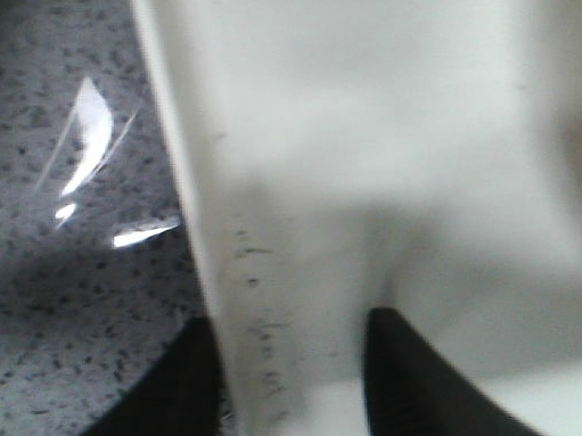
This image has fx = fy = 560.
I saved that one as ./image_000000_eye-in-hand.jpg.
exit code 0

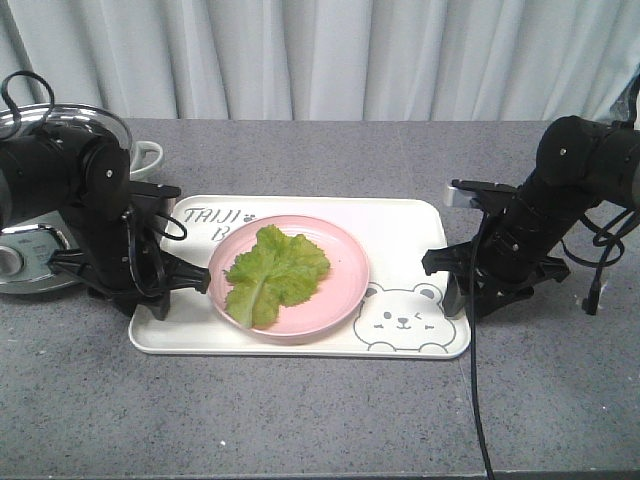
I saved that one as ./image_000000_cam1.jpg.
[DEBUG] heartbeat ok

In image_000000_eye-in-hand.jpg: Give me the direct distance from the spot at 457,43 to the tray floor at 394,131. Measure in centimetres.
2.1
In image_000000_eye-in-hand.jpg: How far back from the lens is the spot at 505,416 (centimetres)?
7.9
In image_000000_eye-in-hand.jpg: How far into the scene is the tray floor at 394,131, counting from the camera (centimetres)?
11.6
